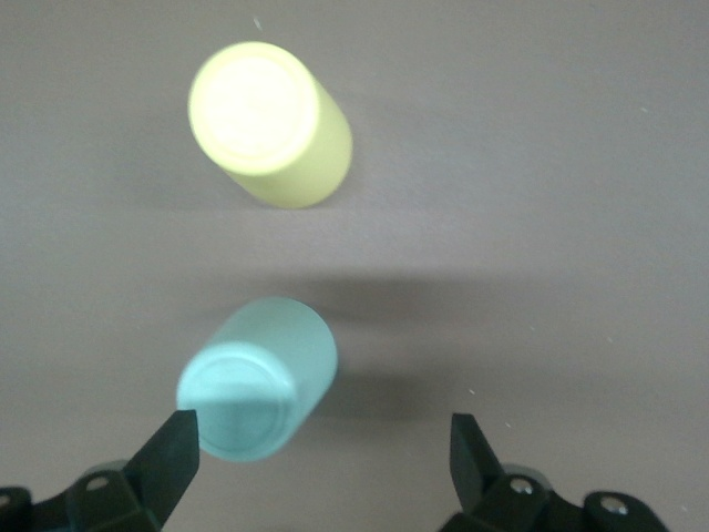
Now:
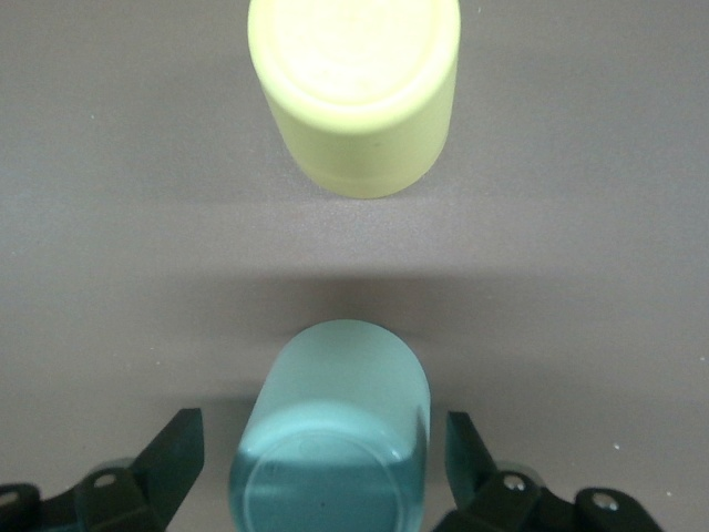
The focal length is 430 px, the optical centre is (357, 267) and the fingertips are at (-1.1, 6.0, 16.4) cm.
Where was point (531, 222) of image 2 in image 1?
[410, 227]
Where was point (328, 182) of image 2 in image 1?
[261, 197]
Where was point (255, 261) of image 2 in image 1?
[211, 254]
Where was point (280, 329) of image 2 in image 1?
[231, 304]
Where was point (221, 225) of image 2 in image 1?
[185, 226]
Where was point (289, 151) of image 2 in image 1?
[233, 174]
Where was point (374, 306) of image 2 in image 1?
[299, 288]
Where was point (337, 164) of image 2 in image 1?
[257, 190]
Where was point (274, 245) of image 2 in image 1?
[224, 242]
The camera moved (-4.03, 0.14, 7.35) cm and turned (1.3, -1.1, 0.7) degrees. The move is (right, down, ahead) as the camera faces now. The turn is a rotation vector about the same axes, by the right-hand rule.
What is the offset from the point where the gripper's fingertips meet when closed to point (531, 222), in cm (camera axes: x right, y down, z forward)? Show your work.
In image 1: (410, 227)
Lens distortion: small
With the camera's turn undone = (410, 227) rotated by (-1.3, 1.1, -0.7) degrees = (418, 236)
Disparity in x = 418 - 531 = -113 px
Pixels from centre = 418 - 357 = 61 px
Depth = (focal length · move right - pixels from centre · move ahead) / disparity = (430 · (-4.03) - 61 · 7.35) / (-113) = (-1732.9 - 448.35) / (-113) = -2181.25 / (-113) = 19.3 cm
Right of the camera = (x - centre x) · depth / focal length = (531 - 357) · 19.3 / 430 = 7.8 cm
Down from the camera = (y - centre y) · depth / focal length = (222 - 267) · 19.3 / 430 = -2.0 cm
From the fingertips = (right, down, depth) - fingertips = (7.8, -2.0, 19.3) - (-1.1, 6.0, 16.4) = (8.9, -8.0, 2.9) cm
Is that point where the fingertips would close? no
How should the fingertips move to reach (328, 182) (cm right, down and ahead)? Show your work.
In image 1: (261, 197)
Lens distortion: small
With the camera's turn undone = (261, 197) rotated by (-1.3, 1.1, -0.7) degrees = (269, 208)
Disparity in x = 269 - 328 = -59 px
Pixels from centre = 269 - 357 = -88 px
Depth = (focal length · move right - pixels from centre · move ahead) / disparity = (430 · (-4.03) - (-88) · 7.35) / (-59) = (-1732.9 - (-646.8)) / (-59) = -1086.1 / (-59) = 18.4 cm
Right of the camera = (x - centre x) · depth / focal length = (328 - 357) · 18.4 / 430 = -1.2 cm
Down from the camera = (y - centre y) · depth / focal length = (182 - 267) · 18.4 / 430 = -3.6 cm
From the fingertips = (right, down, depth) - fingertips = (-1.2, -3.6, 18.4) - (-1.1, 6.0, 16.4) = (-0.1, -9.6, 2.0) cm
Is that point where the fingertips would close? no
